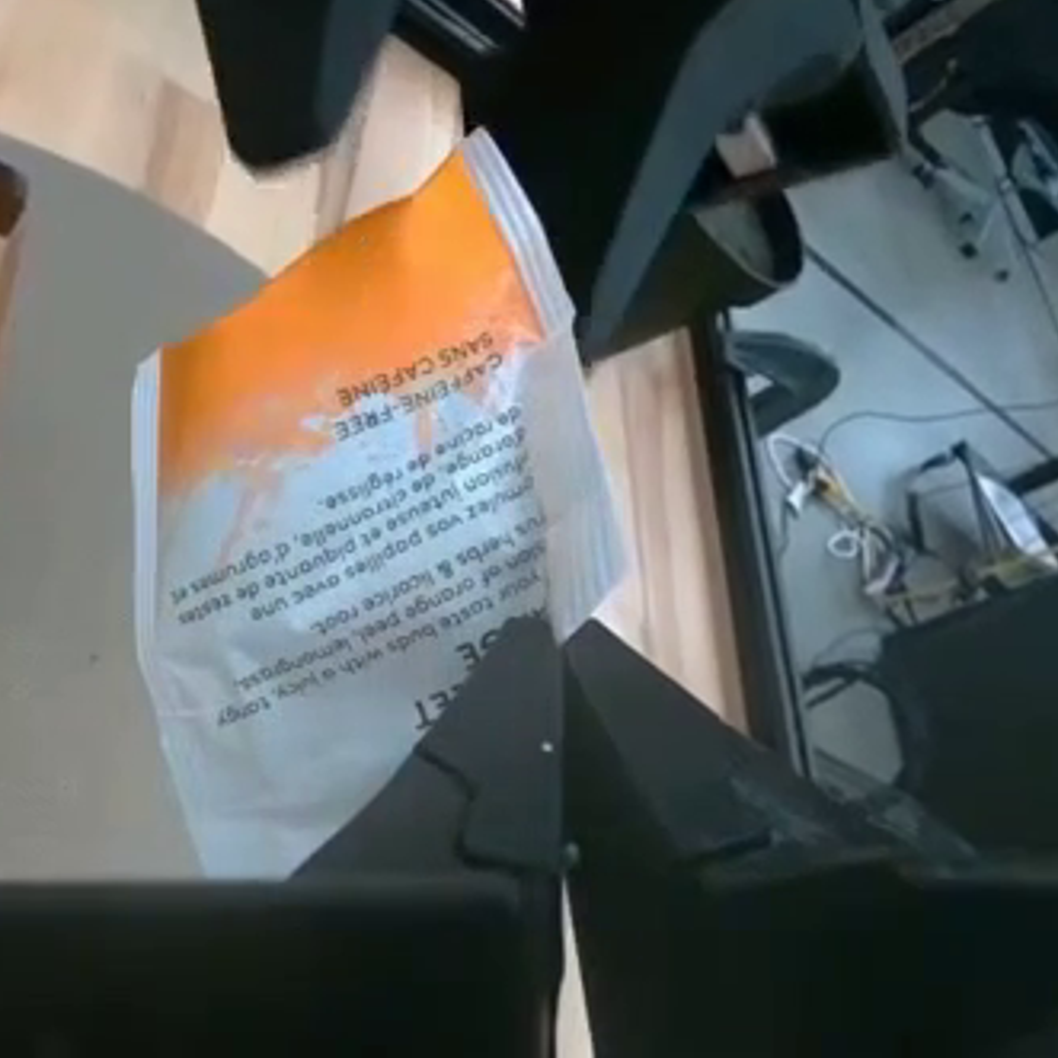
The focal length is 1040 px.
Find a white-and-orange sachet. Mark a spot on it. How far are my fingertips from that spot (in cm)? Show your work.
Where the fingertips would meet: at (556, 666), depth ~ 10.9 cm
White-and-orange sachet: at (369, 516), depth ~ 11.9 cm
Ahead = object depth - fingertip depth = 11.9 - 10.9 = 1.0 cm
Right of the fingertips ~ -2.0 cm
Down from the fingertips ~ -1.5 cm
Straight-line distance = sqrt(ahead**2 + right**2 + down**2) = sqrt(1.0**2 + (-2.0)**2 + (-1.5)**2) = 2.7 cm
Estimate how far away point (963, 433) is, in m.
3.505
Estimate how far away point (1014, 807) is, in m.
2.074
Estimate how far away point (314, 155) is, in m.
0.101
